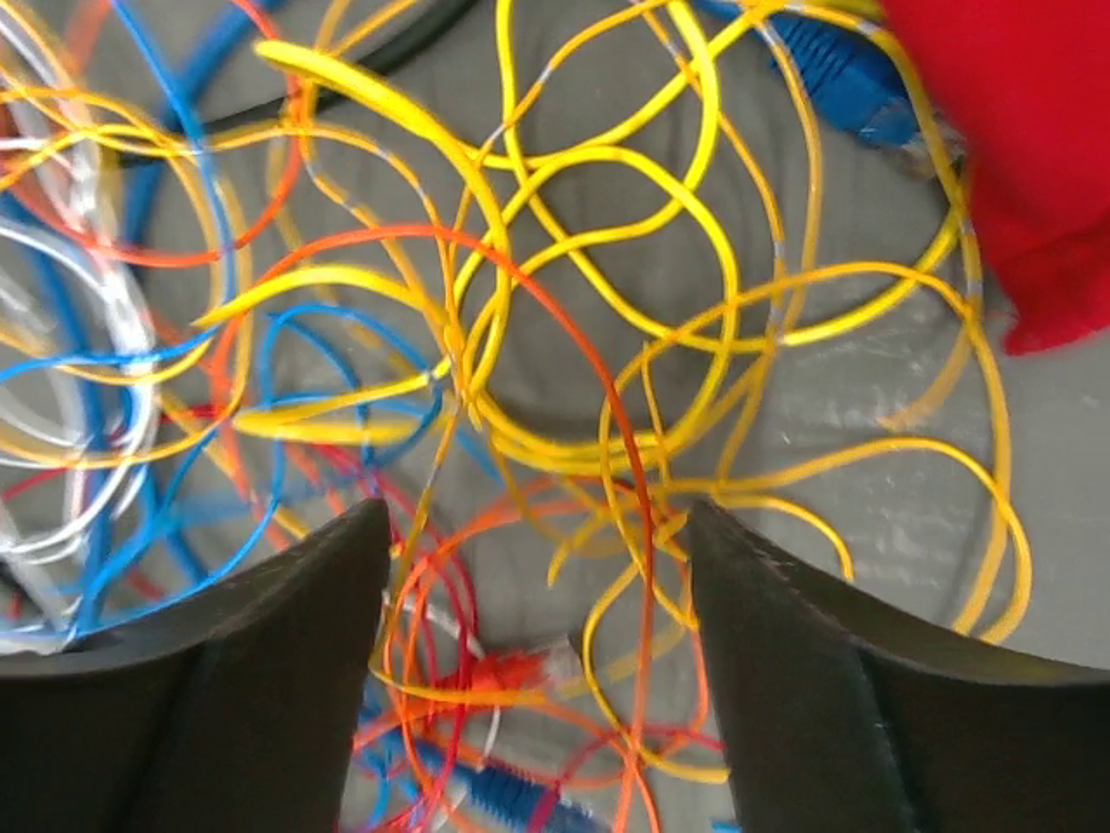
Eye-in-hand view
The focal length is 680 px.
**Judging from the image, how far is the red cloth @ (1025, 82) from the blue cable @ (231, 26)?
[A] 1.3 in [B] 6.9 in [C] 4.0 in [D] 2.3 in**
B

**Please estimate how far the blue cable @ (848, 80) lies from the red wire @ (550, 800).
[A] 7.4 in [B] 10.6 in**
A

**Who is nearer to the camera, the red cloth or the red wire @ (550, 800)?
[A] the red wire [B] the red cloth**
B

